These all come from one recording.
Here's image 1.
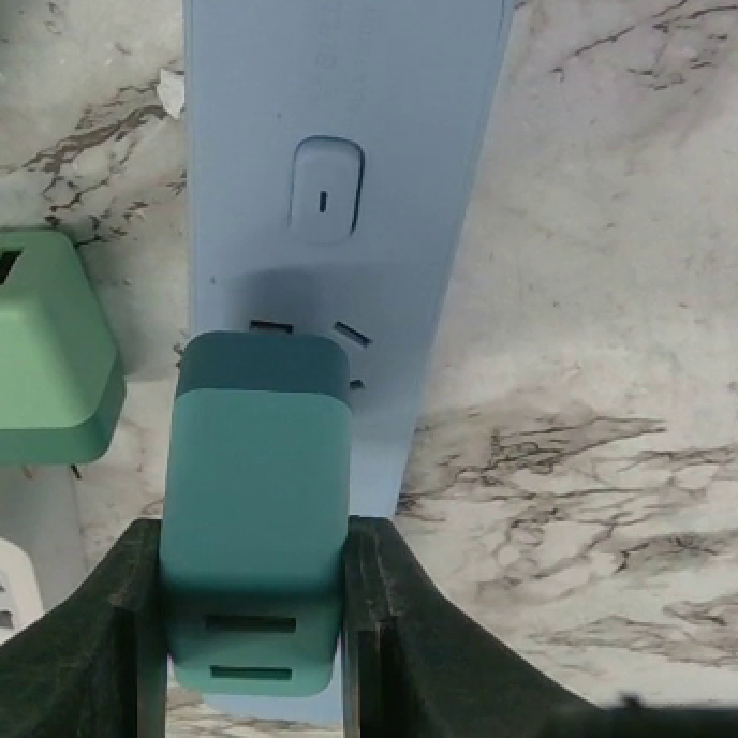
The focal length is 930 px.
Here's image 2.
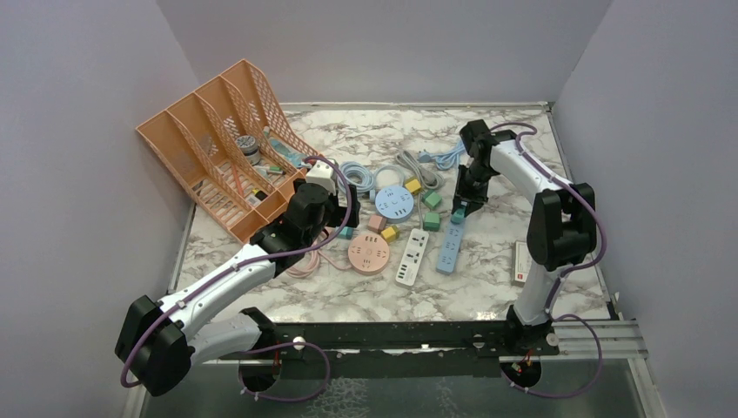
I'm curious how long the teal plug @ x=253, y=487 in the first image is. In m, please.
roughly 0.054 metres

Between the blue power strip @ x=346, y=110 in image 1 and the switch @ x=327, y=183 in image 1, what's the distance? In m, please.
roughly 0.013 metres

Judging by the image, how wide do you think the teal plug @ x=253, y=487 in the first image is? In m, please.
roughly 0.025 metres

